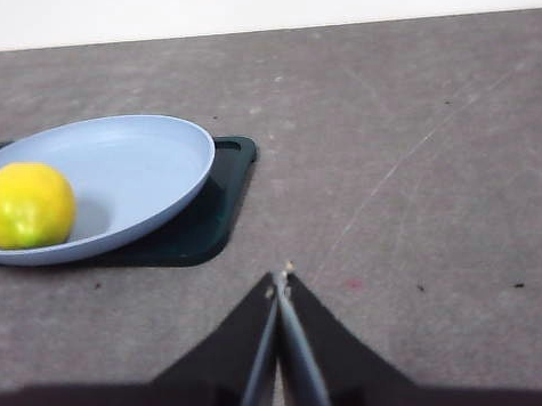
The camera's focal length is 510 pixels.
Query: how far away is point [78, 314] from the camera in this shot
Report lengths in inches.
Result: The estimated depth of point [78, 314] from the camera is 12.3 inches.
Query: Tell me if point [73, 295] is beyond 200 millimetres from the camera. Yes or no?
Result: yes
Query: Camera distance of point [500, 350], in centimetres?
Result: The camera sees point [500, 350] at a depth of 25.3 centimetres.
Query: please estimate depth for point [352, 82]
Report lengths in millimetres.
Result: Point [352, 82] sits 553 millimetres from the camera.
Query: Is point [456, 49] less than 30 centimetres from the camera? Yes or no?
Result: no
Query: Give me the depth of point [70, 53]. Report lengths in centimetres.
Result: Point [70, 53] appears at a camera distance of 77.3 centimetres.
